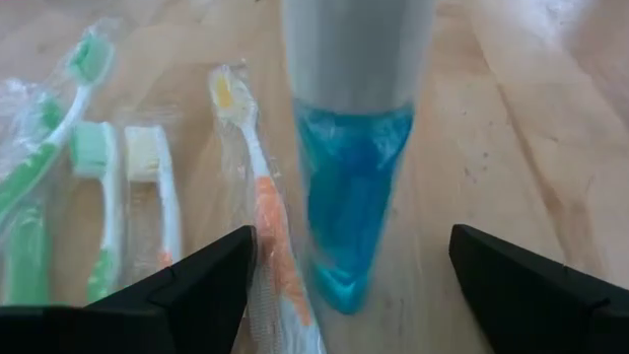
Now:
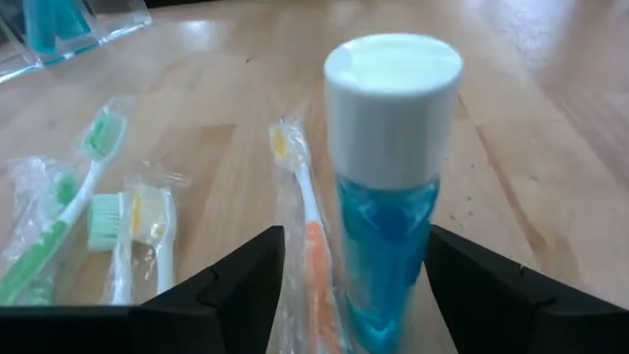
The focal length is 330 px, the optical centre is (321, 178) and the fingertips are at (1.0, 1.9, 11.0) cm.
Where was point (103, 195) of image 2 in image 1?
[90, 123]
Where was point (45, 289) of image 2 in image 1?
[37, 209]
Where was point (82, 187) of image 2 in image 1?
[70, 110]
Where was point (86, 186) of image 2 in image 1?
[74, 110]
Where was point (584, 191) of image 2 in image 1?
[606, 156]
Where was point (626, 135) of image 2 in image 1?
out of view
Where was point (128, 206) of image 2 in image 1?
[114, 137]
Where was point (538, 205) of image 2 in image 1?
[556, 166]
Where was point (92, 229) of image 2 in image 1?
[79, 156]
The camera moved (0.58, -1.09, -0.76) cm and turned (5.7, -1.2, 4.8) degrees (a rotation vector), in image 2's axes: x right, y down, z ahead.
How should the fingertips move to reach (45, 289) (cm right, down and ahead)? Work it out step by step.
In image 1: (37, 209)
Lens distortion: small
Corrected for the turn = (37, 209) rotated by (-5.7, 1.2, -4.8) degrees = (49, 265)
Shift in y = 265 − 289 = -24 px
Pixels from centre = 265 − 178 = 87 px
Depth = (focal length × move down − pixels from centre × move ahead) / shift = (330 × (-1.09) − 87 × (-0.76)) / (-24) = (-359.7 − (-66.12)) / (-24) = -293.58 / (-24) = 12.2 cm
Right of the camera ≈ -10.4 cm
Down from the camera ≈ 4.2 cm
Offset = (right, down, depth) − fingertips = (-10.4, 4.2, 12.2) − (1.0, 1.9, 11.0) = (-11.4, 2.3, 1.2) cm
Between the fingers? no
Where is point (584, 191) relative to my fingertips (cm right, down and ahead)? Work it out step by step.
In image 1: (606, 156)
Lens distortion: small
Corrected for the turn = (606, 156) rotated by (-5.7, 1.2, -4.8) degrees = (615, 164)
Shift in x = 615 − 584 = 31 px
Pixels from centre = 615 − 321 = 294 px
Depth = (focal length × move right − pixels from centre × move ahead) / shift = (330 × 0.58 − 294 × (-0.76)) / 31 = (191.4 − (-223.44)) / 31 = 414.84 / 31 = 13.4 cm
Right of the camera ≈ 10.9 cm
Down from the camera ≈ 0.5 cm
Offset = (right, down, depth) − fingertips = (10.9, 0.5, 13.4) − (1.0, 1.9, 11.0) = (9.9, -1.4, 2.4) cm
Between the fingers? no
